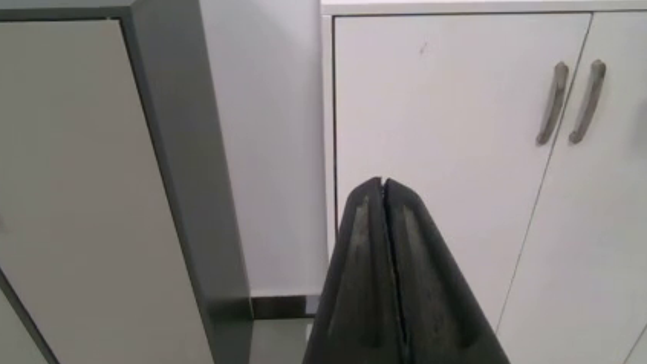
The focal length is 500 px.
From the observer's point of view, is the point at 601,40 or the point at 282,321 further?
the point at 282,321

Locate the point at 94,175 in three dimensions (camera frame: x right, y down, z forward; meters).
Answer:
(-0.245, -0.007, 0.551)

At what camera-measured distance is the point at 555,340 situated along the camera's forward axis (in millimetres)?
754

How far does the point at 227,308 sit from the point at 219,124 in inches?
11.57

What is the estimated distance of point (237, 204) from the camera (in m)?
0.914

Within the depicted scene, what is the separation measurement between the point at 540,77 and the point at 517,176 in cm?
12.0

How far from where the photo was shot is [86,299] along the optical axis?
67.1 centimetres

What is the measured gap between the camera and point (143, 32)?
48.1cm

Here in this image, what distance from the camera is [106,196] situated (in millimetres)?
568

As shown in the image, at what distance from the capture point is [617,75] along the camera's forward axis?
490 millimetres

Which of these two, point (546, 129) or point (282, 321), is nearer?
point (546, 129)

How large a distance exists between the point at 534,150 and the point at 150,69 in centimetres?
40.3

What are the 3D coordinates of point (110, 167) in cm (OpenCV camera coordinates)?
(-22.5, -1.5, 54.5)

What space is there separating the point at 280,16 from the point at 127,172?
32.0 centimetres

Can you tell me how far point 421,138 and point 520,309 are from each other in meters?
0.338

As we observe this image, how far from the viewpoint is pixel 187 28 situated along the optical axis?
0.642 m

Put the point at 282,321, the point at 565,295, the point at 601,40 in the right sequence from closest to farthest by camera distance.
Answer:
the point at 601,40
the point at 565,295
the point at 282,321

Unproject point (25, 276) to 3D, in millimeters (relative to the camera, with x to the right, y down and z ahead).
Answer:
(-379, 120, 648)

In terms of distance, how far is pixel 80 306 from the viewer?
2.238 feet

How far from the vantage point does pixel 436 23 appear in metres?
0.458

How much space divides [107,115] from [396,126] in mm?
286

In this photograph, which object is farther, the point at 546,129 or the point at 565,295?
the point at 565,295

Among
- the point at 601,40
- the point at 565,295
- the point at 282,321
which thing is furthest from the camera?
the point at 282,321
